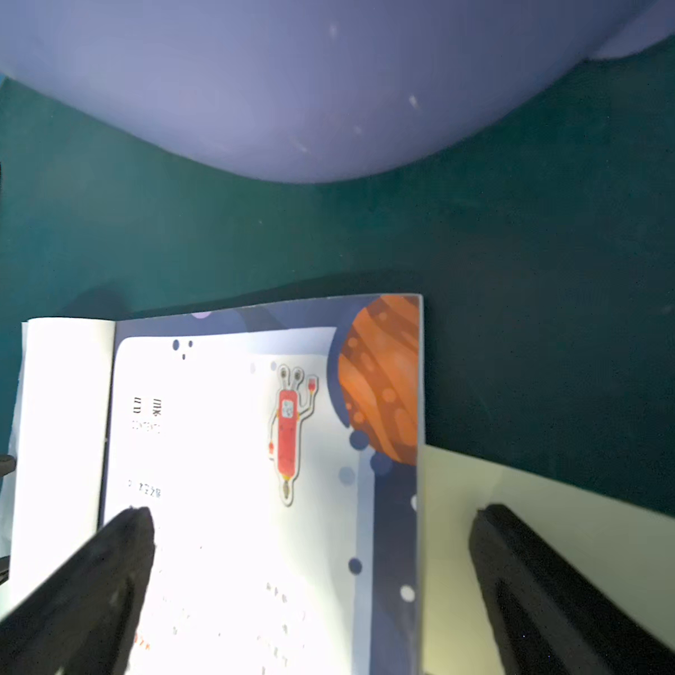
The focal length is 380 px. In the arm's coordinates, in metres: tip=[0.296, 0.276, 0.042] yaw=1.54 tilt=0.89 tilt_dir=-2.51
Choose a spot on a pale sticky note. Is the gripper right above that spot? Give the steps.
Pale sticky note: pixel (595, 538)
Going straight down, the gripper lands at: (367, 511)
Gap right in the picture ~ 0.058 m
Gap up in the picture ~ 0.003 m
Picture right, in the arm's axes = (cos(yaw), sin(yaw)) = (cos(1.54), sin(1.54)) = (0.031, 1.000)
Picture up, in the arm's axes = (-sin(yaw), cos(yaw)) = (-1.000, 0.031)
Move = gap right * picture right + gap up * picture up = 0.058 * (0.031, 1.000) + 0.003 * (-1.000, 0.031) = (-0.001, 0.058) m
Goal = tip + move = (0.296, 0.276) + (-0.001, 0.058) = (0.295, 0.334) m
Length of the move = sqrt((-0.001)**2 + 0.058**2) = 0.058 m
Lined up (within 0.02 m)? 0.058 >= 0.02, so no
